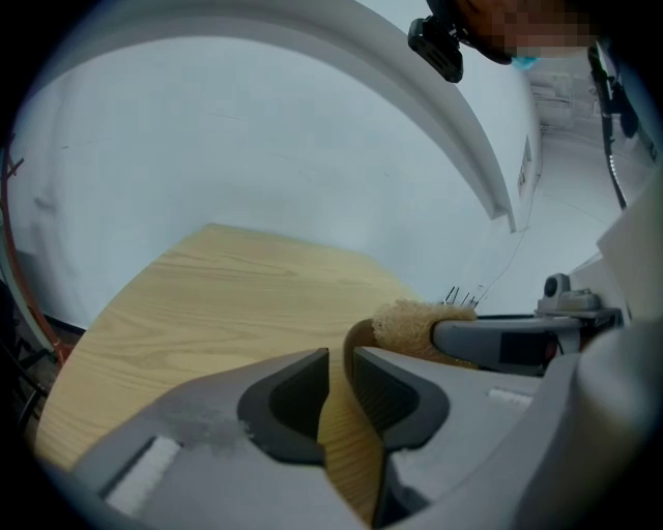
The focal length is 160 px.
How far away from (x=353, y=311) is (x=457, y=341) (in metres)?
0.17

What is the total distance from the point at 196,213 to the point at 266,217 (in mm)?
206

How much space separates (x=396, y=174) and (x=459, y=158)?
0.46 meters

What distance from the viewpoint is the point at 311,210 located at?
0.47 meters

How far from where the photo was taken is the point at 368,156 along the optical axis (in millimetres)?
443

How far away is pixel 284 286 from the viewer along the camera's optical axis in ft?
0.81

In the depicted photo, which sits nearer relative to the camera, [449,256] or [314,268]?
[314,268]

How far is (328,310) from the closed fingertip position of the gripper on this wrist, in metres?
0.12

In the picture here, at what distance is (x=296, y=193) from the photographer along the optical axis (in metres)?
0.43

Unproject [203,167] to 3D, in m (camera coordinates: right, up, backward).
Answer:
(-0.341, 0.264, -0.295)

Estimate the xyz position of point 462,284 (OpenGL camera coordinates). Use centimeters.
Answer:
(124.6, -15.4, -127.1)

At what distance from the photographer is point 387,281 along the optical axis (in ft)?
1.37

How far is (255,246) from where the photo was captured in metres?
0.34

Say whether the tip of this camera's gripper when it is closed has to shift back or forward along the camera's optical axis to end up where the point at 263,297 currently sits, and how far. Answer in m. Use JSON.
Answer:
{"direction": "forward", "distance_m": 0.098}

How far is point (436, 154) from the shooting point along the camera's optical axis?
51.9 cm

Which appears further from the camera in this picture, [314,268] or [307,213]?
[307,213]

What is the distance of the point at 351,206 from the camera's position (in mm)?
512

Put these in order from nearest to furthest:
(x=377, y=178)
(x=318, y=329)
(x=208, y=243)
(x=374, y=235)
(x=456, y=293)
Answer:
(x=318, y=329), (x=208, y=243), (x=377, y=178), (x=374, y=235), (x=456, y=293)

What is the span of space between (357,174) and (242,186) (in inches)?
13.85

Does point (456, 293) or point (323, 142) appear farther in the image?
point (456, 293)

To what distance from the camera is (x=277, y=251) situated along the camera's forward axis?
1.158 feet

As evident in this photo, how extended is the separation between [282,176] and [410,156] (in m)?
0.48

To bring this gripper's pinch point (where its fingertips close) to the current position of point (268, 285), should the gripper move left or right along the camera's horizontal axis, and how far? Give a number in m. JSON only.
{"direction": "left", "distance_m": 0.111}

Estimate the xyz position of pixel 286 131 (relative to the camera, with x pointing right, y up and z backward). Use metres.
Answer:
(-0.129, 0.368, -0.332)

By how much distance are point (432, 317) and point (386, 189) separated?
1.769ft

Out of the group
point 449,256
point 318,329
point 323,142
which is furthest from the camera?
point 449,256

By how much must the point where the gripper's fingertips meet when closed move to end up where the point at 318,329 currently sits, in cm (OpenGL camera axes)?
(-2.8, -2.5, -8.1)
